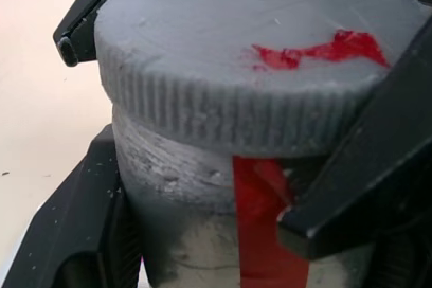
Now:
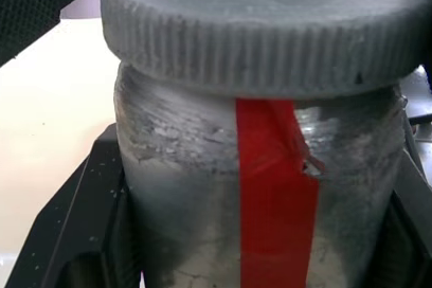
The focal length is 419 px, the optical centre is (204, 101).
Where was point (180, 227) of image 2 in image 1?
moved
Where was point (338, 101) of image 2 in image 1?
moved
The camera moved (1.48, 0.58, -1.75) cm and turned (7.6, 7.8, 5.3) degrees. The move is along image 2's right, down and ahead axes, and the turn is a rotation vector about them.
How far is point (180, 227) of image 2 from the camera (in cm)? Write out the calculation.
Match in image 1: it moved, so can't triangulate
Depth ~ 6.2 cm
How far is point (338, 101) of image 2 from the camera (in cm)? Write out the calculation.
Match in image 1: it moved, so can't triangulate
Depth ~ 5.5 cm
